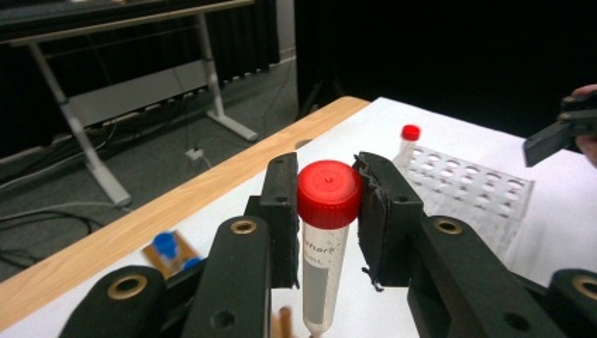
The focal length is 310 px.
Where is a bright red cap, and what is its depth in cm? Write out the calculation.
Location: (328, 186)
Edge pixels: (329, 161), (329, 228)
Size in pixels = 228 - 161 = 67 px
Actual size: about 2.1 cm
Depth = focal length * actual size / size in pixels = 310 * 2.1 / 67 = 9.7 cm
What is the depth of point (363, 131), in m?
0.60
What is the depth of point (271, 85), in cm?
238.2
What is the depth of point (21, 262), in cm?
113.6
